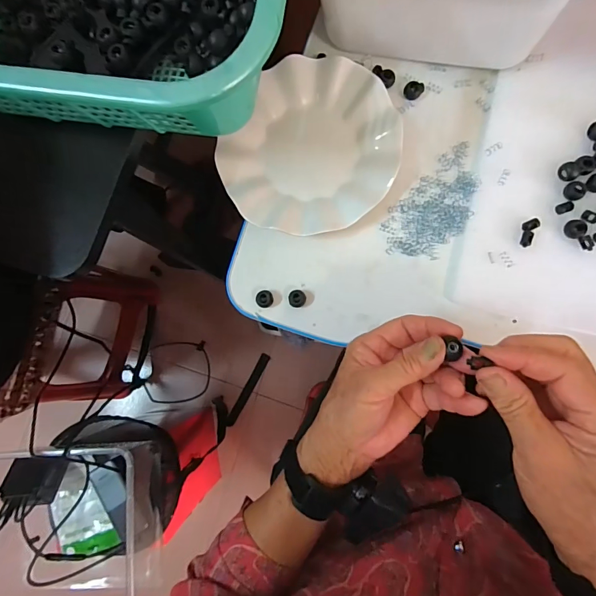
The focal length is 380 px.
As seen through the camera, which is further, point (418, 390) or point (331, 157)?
point (331, 157)

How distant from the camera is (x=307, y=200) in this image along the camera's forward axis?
1.286ft

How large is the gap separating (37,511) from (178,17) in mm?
824

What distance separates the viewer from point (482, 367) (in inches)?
9.74

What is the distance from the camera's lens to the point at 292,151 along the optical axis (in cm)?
40.4

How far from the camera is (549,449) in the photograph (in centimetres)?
22.4

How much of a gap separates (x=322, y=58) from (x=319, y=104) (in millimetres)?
44

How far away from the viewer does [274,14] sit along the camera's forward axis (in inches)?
8.13

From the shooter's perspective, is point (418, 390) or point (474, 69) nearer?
point (418, 390)

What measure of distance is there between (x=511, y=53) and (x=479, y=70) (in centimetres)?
3.3

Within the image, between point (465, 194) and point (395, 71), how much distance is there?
154 millimetres

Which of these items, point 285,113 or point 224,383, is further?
point 224,383

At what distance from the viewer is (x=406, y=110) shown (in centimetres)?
39.8

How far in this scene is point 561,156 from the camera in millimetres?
365

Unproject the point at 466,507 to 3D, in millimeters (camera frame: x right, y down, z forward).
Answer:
(163, 203, 365)

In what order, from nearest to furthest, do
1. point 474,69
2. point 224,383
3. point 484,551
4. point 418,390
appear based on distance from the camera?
point 418,390, point 484,551, point 474,69, point 224,383

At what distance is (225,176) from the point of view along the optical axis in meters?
0.389

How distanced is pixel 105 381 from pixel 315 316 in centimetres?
76.9

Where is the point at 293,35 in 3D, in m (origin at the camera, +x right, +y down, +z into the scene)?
(-0.005, -0.302, 0.434)

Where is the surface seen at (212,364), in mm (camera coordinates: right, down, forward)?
(-232, 180, 1019)

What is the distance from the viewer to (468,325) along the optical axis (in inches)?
14.58

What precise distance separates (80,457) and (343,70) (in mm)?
747

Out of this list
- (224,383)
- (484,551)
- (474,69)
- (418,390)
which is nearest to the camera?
(418,390)
